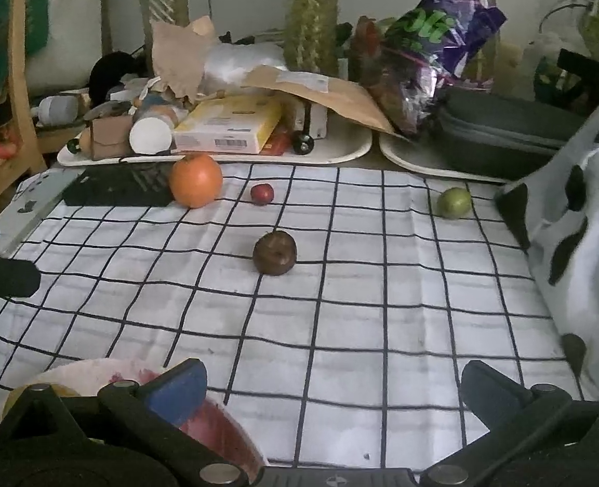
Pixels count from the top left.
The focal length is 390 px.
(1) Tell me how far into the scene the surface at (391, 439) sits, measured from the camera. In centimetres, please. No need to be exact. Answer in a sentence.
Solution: The surface at (391, 439) appears at a camera distance of 19 cm.
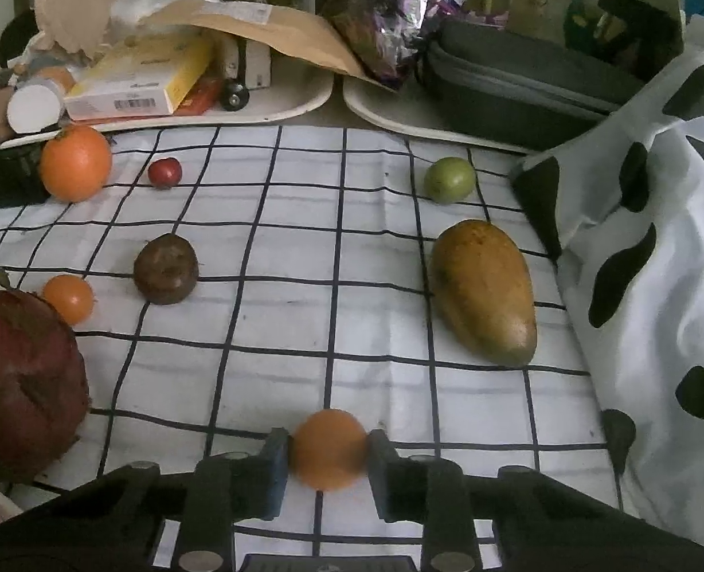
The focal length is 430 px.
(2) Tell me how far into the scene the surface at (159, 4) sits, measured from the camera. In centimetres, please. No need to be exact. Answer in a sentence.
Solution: The surface at (159, 4) appears at a camera distance of 32 cm.
